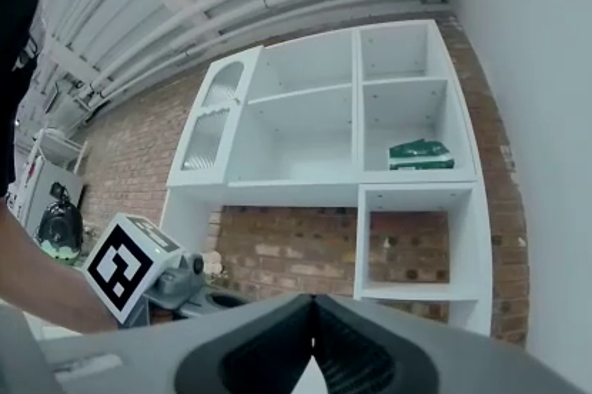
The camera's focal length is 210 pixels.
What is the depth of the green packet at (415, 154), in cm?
53.5
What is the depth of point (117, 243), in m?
0.139
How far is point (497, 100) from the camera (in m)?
0.801
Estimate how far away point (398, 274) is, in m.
0.703
